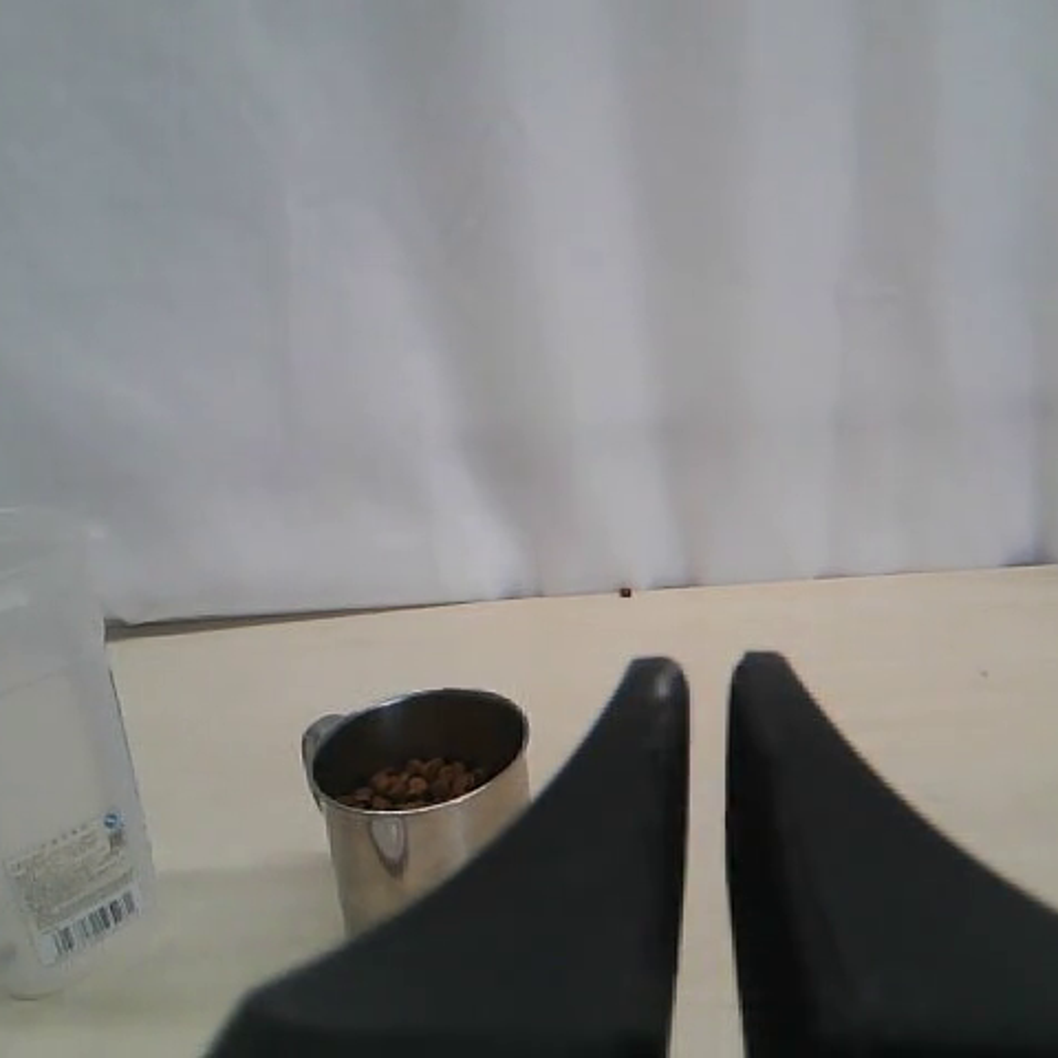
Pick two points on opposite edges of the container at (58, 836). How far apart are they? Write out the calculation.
Real size ≈ 17.8 cm
Opposite edges: (60, 516), (60, 986)
Size in the image = 986 - 516 = 470 px
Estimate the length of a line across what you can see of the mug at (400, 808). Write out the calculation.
Real size ≈ 7.3 cm
Opposite edges: (327, 828), (525, 776)
Size in the image = sqrt((525 - 327)^2 + (828 - 776)^2) = 205 px
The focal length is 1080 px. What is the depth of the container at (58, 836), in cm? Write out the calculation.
Distance from the camera = focal length * real size / size in the image = 1080 * 17.8 / 470 = 40.9 cm
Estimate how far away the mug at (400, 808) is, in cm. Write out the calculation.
Distance from the camera = focal length * real size / size in the image = 1080 * 7.3 / 205 = 38.5 cm
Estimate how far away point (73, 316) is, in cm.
64.0
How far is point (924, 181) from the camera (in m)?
0.66
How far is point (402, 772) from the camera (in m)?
0.45
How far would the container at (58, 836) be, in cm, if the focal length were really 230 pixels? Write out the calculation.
Distance from the camera = focal length * real size / size in the image = 230 * 17.8 / 470 = 8.7 cm
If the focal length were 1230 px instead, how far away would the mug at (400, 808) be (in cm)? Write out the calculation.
Distance from the camera = focal length * real size / size in the image = 1230 * 7.3 / 205 = 43.8 cm
